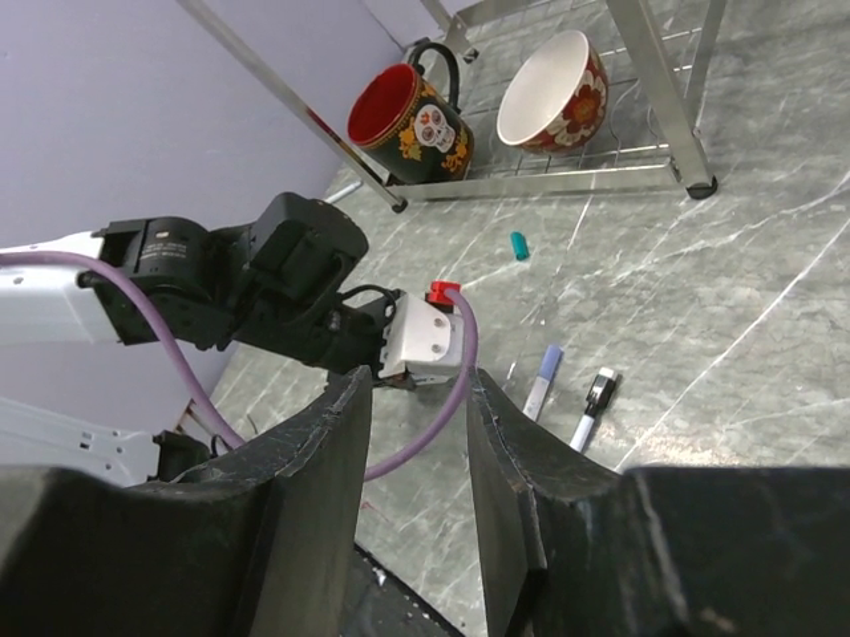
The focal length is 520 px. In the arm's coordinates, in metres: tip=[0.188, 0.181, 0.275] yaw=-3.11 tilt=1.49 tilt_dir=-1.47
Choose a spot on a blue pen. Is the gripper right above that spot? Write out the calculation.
Blue pen: at (553, 354)
Going straight down, the gripper lands at: (697, 535)
Gap right in the image ~ -0.076 m
Gap up in the image ~ 0.151 m
Image right, in the arm's axes = (cos(yaw), sin(yaw)) = (cos(-3.11), sin(-3.11)) = (-1.000, -0.032)
Image up, in the arm's axes = (-sin(yaw), cos(yaw)) = (0.032, -1.000)
Move = gap right * image right + gap up * image up = -0.076 * (-1.000, -0.032) + 0.151 * (0.032, -1.000) = (0.081, -0.149) m
Target = tip + move = (0.188, 0.181) + (0.081, -0.149) = (0.269, 0.032) m
Length of the move = sqrt(0.081**2 + (-0.149)**2) = 0.170 m
Lined up (within 0.02 m)? 0.170 >= 0.02, so no
